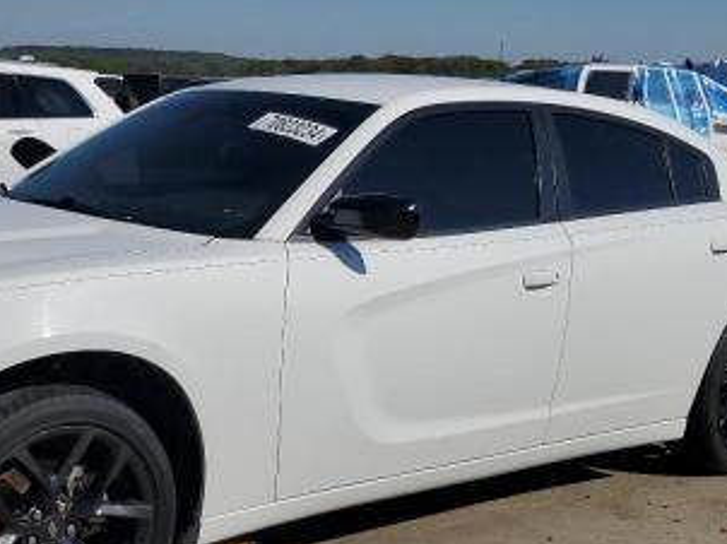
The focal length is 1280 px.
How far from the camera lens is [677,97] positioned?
67.3 ft

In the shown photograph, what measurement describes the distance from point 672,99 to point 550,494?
52.9 ft

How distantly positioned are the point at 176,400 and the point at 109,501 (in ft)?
1.11

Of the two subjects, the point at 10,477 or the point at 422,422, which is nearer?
the point at 10,477

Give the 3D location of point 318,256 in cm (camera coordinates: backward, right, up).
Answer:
(-376, -13, 5)

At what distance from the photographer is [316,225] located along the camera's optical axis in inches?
150

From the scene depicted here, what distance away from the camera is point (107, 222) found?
3.86m

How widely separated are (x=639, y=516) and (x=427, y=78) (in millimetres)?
1825

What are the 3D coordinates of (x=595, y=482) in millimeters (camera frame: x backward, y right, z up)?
(-5322, 940, -862)

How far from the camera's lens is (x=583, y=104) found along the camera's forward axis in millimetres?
4876

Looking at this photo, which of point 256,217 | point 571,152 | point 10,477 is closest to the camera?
point 10,477

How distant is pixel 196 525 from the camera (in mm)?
3567

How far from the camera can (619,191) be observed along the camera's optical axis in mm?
4846

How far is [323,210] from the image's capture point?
3842 millimetres

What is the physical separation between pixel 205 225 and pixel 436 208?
81cm

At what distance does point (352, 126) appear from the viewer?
409 cm

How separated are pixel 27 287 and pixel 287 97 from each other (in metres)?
1.53

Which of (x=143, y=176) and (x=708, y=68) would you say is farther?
(x=708, y=68)

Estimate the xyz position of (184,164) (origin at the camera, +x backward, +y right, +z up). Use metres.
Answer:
(-4.21, -0.59, 0.35)

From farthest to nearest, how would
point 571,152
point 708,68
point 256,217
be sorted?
point 708,68 > point 571,152 > point 256,217

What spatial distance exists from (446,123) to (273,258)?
0.97 m

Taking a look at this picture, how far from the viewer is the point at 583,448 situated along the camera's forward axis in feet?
15.5

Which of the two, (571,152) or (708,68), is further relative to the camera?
(708,68)
